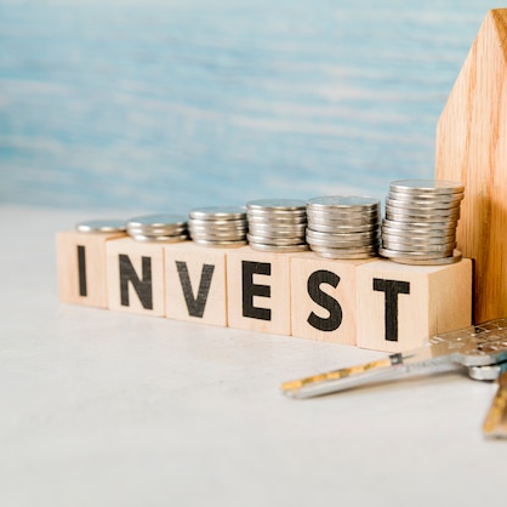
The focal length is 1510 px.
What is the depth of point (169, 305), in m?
0.487
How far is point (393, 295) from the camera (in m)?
0.437
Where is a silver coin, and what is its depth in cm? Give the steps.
Position in the image: (415, 254)
Opposite edges: (380, 252), (460, 254)
Size in pixels = √((460 − 380)² + (254 − 252)²) = 80 px
Actual size ≈ 2.4 cm
Distance = focal length × actual size ÷ size in pixels = 1510 × 2.4 ÷ 80 = 45.3 cm
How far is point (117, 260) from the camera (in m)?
0.497
